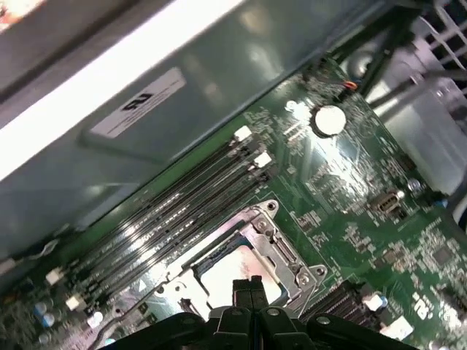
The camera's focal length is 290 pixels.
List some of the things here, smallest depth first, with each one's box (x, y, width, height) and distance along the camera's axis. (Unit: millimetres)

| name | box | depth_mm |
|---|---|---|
| black cable | [447, 167, 20, 46] | 164 |
| black cable | [88, 281, 78, 69] | 194 |
| green motherboard | [0, 61, 467, 289] | 198 |
| black cable | [358, 9, 62, 89] | 202 |
| black cable | [369, 69, 98, 40] | 214 |

